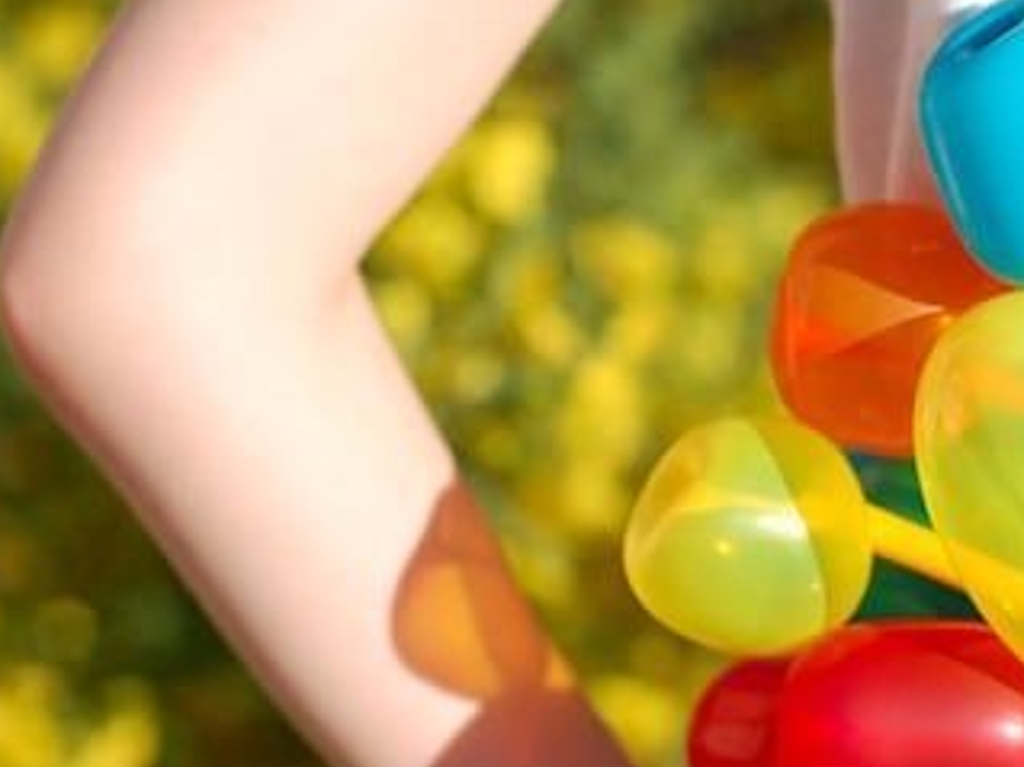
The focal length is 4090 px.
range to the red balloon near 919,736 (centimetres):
66.9
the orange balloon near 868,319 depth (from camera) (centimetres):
70.2
